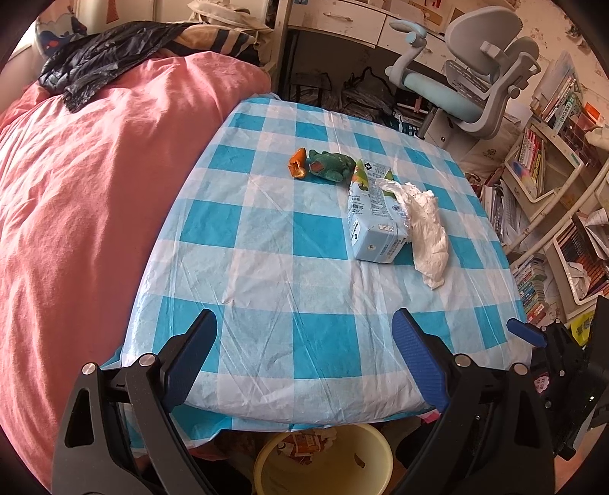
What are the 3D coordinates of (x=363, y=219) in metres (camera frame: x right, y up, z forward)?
(0.055, 0.025, 0.209)

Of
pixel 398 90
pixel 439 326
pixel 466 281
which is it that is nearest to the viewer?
pixel 439 326

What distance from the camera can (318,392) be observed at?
14.9 centimetres

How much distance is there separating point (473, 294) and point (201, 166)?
377 millimetres

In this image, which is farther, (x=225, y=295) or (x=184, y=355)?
(x=225, y=295)

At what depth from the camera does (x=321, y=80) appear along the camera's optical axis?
3.904ft

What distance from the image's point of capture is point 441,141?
0.946 m

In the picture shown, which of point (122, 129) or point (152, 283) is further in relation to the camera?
point (122, 129)

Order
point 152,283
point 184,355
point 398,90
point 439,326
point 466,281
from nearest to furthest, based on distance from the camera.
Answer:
1. point 184,355
2. point 152,283
3. point 439,326
4. point 466,281
5. point 398,90

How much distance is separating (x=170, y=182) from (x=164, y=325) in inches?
6.64

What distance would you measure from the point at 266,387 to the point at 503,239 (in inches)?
39.47

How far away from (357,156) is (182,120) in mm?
277

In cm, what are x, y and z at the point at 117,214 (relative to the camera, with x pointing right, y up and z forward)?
(-18.3, 3.2, 17.7)

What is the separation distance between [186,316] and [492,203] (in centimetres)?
105.7

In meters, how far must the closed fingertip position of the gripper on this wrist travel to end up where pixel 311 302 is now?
0.065

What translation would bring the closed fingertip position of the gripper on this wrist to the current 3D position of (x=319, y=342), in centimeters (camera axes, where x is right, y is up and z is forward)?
(1.3, -4.0, 4.4)

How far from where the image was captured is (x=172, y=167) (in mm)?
247

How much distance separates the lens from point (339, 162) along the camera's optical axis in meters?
0.279

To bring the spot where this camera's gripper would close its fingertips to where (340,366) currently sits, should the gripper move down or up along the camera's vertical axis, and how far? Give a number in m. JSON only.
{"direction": "down", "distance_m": 0.058}

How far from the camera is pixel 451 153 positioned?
0.871 m

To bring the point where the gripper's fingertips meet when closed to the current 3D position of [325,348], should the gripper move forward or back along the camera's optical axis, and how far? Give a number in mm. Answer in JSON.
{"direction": "forward", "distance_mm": 41}

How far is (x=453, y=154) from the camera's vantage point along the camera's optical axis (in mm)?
857

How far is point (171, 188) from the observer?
0.237 metres

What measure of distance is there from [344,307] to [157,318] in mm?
158

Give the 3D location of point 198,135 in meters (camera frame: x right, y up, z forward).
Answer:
(-0.155, 0.166, 0.294)

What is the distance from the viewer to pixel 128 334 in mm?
144

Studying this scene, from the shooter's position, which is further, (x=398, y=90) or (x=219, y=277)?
(x=398, y=90)
